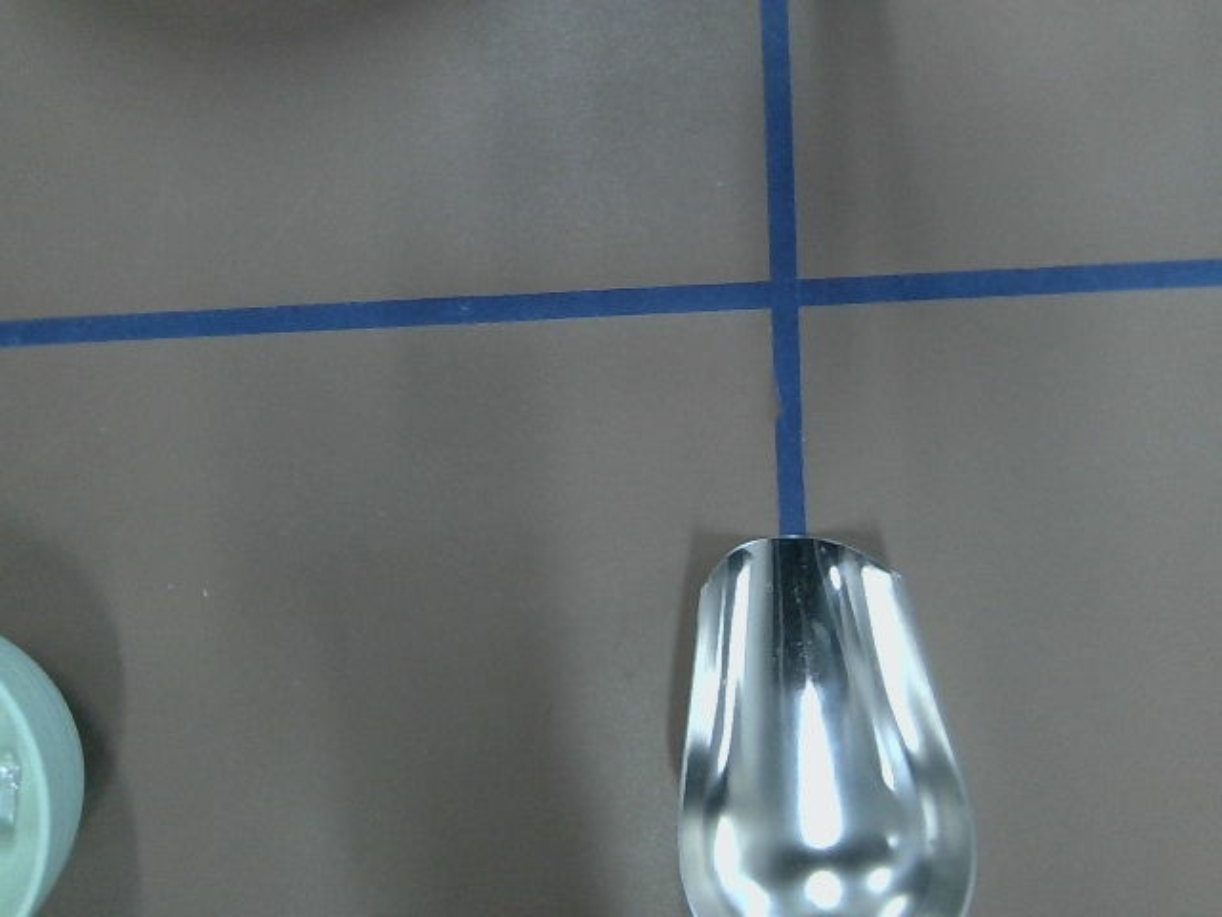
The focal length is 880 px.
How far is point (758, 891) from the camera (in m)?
0.303
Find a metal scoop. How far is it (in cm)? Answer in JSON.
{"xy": [825, 807], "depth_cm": 30.2}
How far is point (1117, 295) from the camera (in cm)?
32.3
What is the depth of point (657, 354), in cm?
32.7
